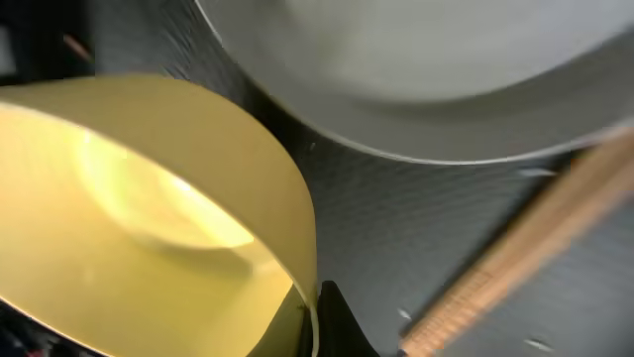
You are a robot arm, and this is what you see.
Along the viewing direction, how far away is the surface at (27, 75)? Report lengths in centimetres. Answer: about 17.3 cm
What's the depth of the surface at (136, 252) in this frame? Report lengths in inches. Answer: about 5.3 in
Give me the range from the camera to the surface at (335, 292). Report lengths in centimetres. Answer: about 8.2 cm
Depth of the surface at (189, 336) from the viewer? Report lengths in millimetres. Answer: about 124 mm
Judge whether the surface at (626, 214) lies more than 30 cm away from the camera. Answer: no
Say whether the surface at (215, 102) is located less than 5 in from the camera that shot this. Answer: yes
